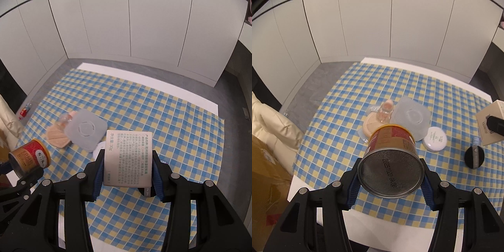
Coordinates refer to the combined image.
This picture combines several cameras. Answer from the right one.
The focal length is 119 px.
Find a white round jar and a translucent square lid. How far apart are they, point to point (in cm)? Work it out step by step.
White round jar: pixel (435, 141), depth ≈ 24.0 cm
Translucent square lid: pixel (411, 118), depth ≈ 23.8 cm
Offset in the image plane ≈ 7.1 cm
Depth offset = 24.0 − 23.8 = 0.2 cm
Total distance = √(offset in the image plane² + depth offset²) = √(7.1² + 0.2²) = 7.1 cm
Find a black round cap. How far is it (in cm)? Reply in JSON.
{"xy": [474, 156], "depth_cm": 21.3}
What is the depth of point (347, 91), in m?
0.318
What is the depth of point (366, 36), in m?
0.843
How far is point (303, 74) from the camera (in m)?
0.950
